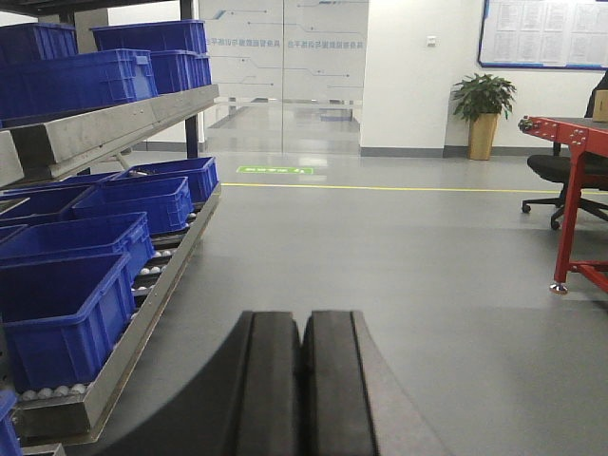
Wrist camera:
**For this image, determine the depth of the surface at [600, 311]. (in feet) Answer in a sentence.**
The photo places the surface at [600, 311] at a depth of 6.7 feet.

**Need depth of the surface at [534, 353] from the camera. (in feet) Answer in a sentence.**
The surface at [534, 353] appears at a camera distance of 5.7 feet.

**Measure how far the surface at [281, 215] and the surface at [540, 258] are from each other. (in feet) Answer in a sentence.**
The actual distance between the surface at [281, 215] and the surface at [540, 258] is close to 5.3 feet.

**Give me the range from the camera to the surface at [27, 275]. (in feet) Answer in a sentence.**
Along the camera's viewing axis, the surface at [27, 275] is 4.2 feet out.

**Farther one, the surface at [281, 215] or the surface at [573, 175]? Answer in a sentence.**
Between the surface at [281, 215] and the surface at [573, 175], the object deeper in the scene is the surface at [281, 215].

**Find the depth of the surface at [540, 258]. (in feet) Tell me briefly.**
The depth of the surface at [540, 258] is 8.5 feet.

